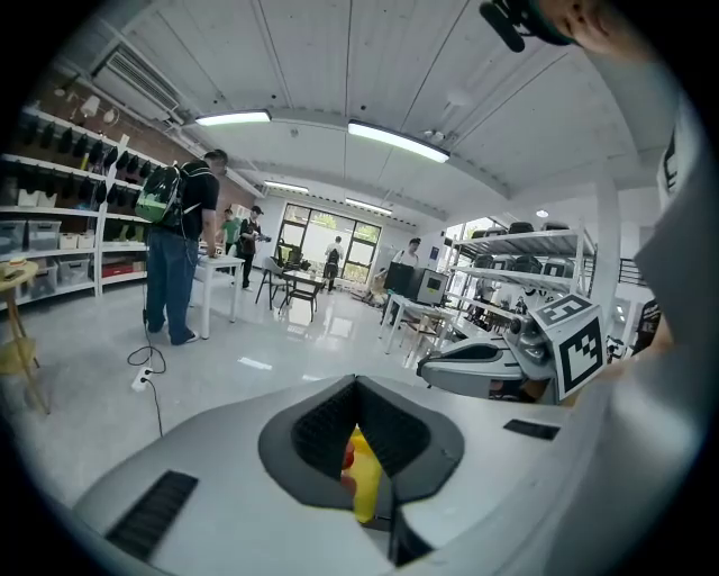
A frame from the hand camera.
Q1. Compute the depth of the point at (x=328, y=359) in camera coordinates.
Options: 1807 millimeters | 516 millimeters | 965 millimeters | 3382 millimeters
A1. 1807 millimeters

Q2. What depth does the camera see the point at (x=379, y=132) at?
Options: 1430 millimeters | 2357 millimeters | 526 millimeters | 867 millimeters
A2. 1430 millimeters

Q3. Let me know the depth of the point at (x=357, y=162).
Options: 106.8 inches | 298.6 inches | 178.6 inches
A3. 106.8 inches

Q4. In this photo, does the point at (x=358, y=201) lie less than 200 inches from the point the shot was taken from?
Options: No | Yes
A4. Yes

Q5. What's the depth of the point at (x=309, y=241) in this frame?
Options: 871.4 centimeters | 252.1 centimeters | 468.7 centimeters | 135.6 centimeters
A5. 468.7 centimeters

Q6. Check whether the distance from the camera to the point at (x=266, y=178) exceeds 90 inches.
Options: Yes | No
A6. Yes

